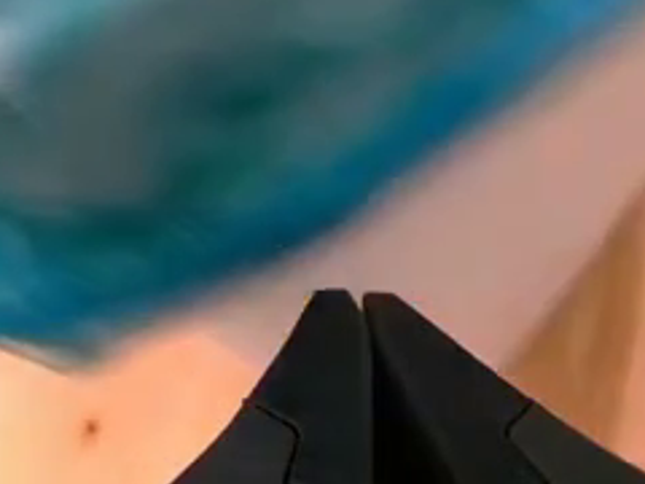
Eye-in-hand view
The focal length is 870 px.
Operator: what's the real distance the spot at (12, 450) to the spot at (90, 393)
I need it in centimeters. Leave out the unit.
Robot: 4.0
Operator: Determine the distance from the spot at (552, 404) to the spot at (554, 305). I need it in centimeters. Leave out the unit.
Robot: 3.9
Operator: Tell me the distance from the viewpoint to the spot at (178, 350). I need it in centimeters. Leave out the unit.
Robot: 36.8
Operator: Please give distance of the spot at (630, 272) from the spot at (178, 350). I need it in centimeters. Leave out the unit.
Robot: 18.4
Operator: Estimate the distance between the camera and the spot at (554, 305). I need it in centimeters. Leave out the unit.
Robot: 34.5
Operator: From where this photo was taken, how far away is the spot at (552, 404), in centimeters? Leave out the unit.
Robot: 33.2
